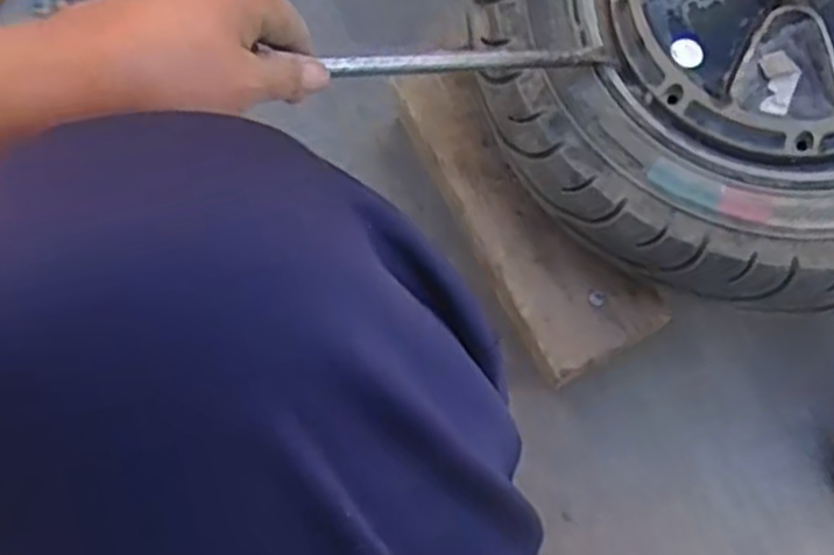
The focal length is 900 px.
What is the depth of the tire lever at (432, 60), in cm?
48.0
